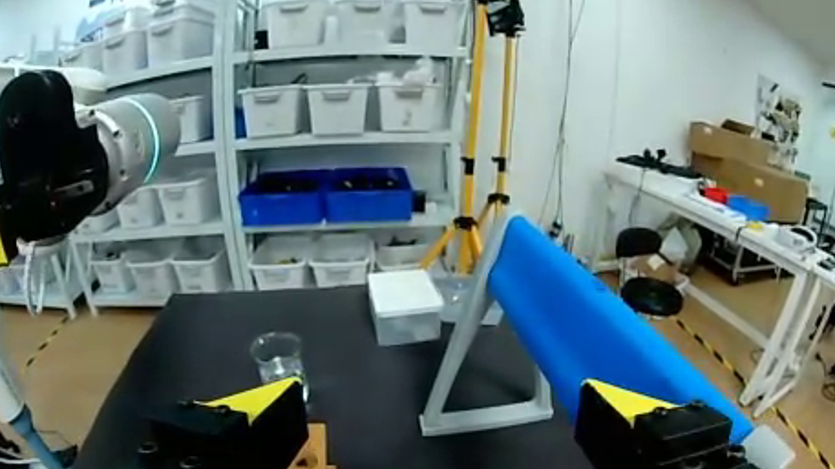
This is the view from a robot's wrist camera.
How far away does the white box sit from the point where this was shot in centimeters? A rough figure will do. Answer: approximately 58 cm
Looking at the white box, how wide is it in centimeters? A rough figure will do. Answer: approximately 11 cm
